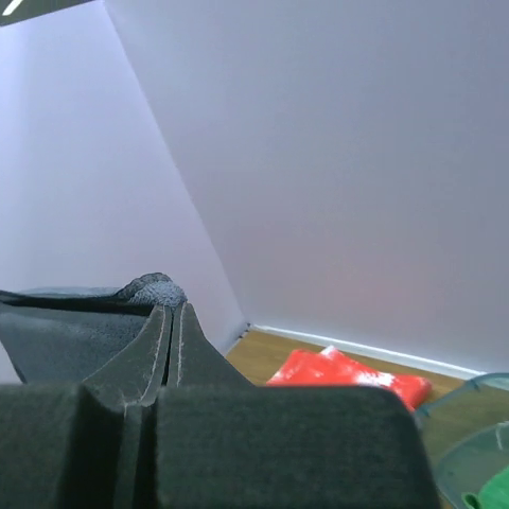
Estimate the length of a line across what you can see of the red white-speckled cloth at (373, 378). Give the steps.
Actual size ≈ 31.1 cm
Endpoints: (285, 363), (431, 388)
Size in the image = sqrt((431 - 285)^2 + (388 - 363)^2) = 148 px
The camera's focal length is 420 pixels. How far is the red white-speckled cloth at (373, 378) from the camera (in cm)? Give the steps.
Depth = focal length * actual size / size in the image = 420 * 31.1 / 148 = 88.3 cm
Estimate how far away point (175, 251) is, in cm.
109.9
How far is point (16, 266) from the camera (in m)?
0.835
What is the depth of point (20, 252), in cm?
84.0
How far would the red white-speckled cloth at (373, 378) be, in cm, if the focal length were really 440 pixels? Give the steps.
Depth = focal length * actual size / size in the image = 440 * 31.1 / 148 = 92.5 cm
